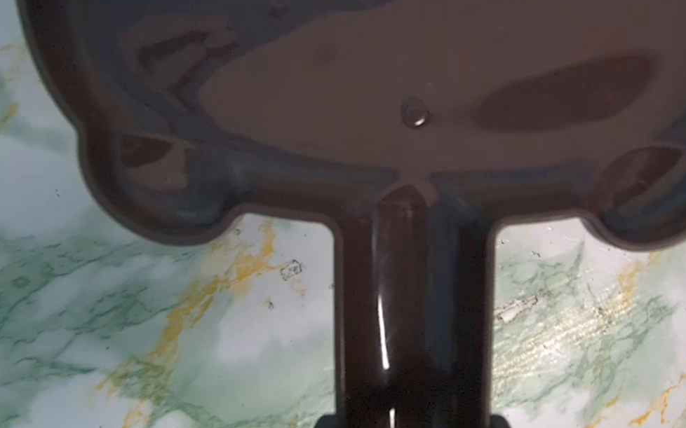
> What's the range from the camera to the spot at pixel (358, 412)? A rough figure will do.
approximately 0.09 meters
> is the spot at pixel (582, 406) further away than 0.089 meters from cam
yes
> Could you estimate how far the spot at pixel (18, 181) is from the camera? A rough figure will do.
approximately 0.20 meters
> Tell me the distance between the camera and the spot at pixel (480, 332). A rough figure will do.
approximately 0.08 meters
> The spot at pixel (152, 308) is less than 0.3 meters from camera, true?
yes
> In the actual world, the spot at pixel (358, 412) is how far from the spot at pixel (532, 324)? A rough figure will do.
approximately 0.15 meters
